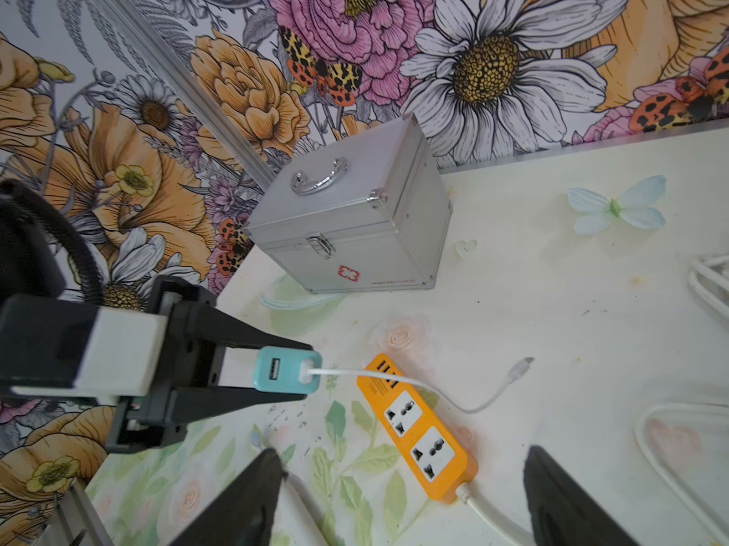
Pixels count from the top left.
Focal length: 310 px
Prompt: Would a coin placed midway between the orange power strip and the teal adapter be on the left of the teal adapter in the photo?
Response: No.

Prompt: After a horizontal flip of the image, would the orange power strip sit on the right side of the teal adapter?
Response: No.

